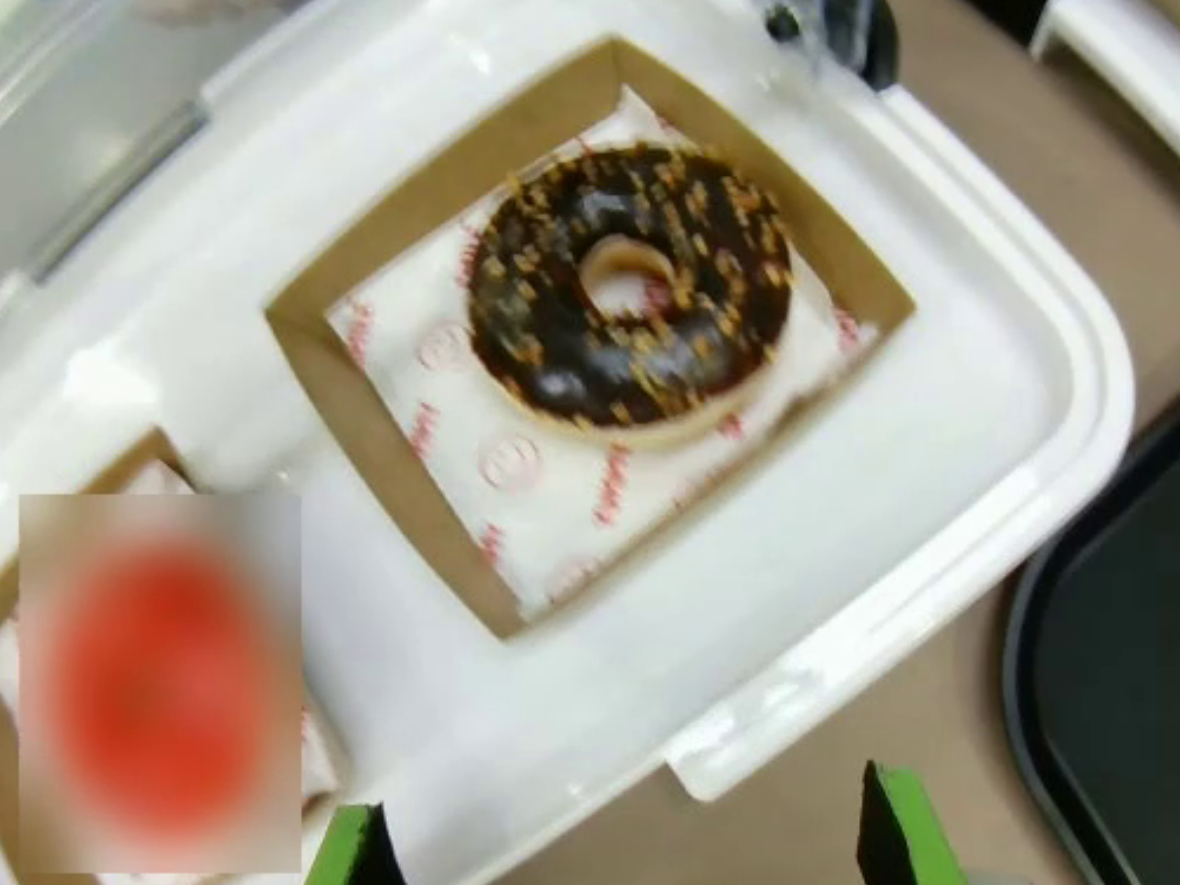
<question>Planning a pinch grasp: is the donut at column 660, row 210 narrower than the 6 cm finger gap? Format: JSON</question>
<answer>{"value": false}</answer>
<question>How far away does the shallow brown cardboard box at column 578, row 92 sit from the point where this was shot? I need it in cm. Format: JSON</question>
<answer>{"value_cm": 24.2}</answer>
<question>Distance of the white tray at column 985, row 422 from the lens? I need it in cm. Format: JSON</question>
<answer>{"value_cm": 22.5}</answer>
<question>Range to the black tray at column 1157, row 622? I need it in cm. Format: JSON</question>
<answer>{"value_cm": 21.3}</answer>
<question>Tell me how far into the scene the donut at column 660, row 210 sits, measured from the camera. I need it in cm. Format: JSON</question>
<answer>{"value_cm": 22.2}</answer>
